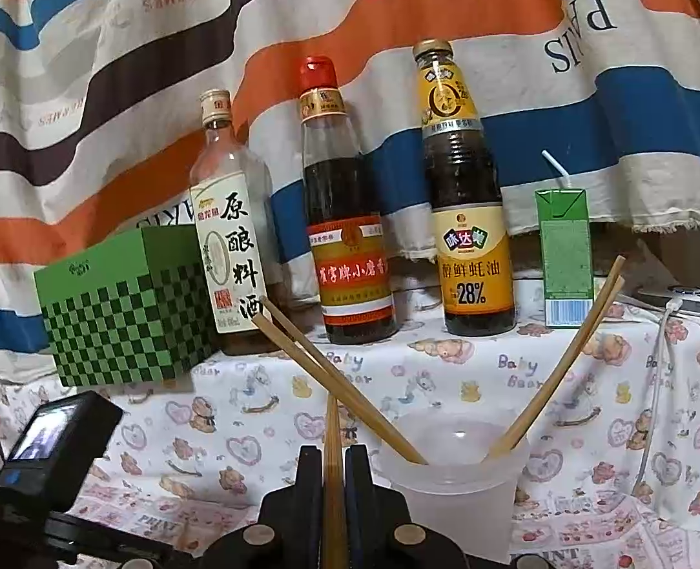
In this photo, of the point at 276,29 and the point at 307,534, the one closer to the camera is the point at 307,534.
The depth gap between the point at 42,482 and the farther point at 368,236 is 18.4cm.
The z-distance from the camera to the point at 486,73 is 30.4cm.
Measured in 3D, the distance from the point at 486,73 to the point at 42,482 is 43.0cm.
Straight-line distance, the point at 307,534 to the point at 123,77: 46.0cm.
